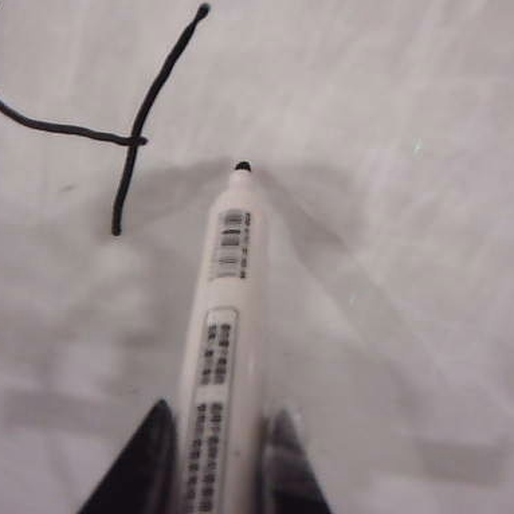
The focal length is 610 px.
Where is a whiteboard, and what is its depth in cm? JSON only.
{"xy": [477, 138], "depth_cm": 16.7}
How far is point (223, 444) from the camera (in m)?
0.091
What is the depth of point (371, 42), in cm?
16.2
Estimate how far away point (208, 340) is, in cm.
10.9
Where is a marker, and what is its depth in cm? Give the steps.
Position in the image: (219, 340)
Edge pixels: (186, 337), (260, 339)
Span in pixels = sqrt((260 - 186)^2 + (339 - 337)^2) = 74 px
Physical span ≈ 1.4 cm
Distance from the camera = focal length * physical span / span in pixels = 610 * 1.4 / 74 = 11.5 cm
